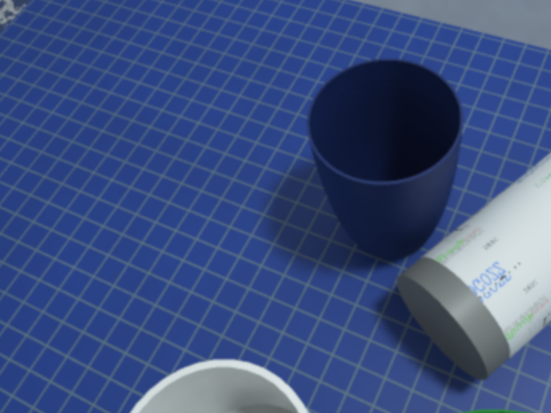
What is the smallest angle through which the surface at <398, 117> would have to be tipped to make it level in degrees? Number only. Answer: 86
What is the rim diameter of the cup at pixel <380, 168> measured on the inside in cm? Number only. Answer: 7.0
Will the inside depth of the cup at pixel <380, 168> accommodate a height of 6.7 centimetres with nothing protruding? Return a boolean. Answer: true
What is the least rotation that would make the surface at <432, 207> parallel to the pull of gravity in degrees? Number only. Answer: 3
